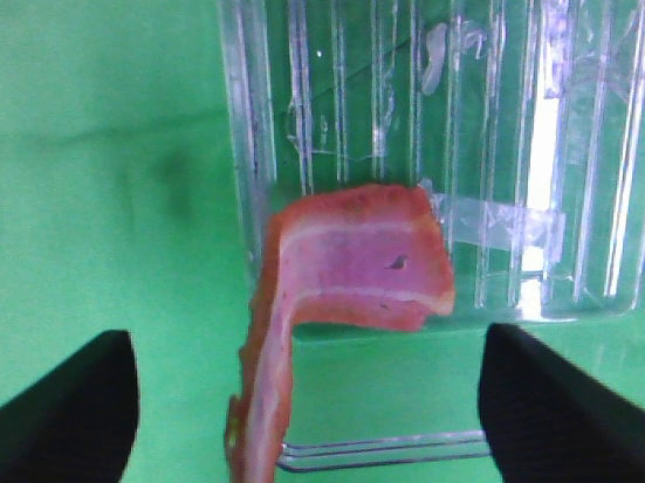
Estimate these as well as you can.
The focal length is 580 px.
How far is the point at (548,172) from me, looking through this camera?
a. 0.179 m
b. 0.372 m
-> a
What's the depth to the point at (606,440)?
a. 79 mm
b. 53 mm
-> a
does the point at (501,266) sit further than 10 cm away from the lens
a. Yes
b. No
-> a
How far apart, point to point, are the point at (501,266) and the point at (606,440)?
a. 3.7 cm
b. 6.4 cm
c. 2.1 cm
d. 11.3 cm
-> d
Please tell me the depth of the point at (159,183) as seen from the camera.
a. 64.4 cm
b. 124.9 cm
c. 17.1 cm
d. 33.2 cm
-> c
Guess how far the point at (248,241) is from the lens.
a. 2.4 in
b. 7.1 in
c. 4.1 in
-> b
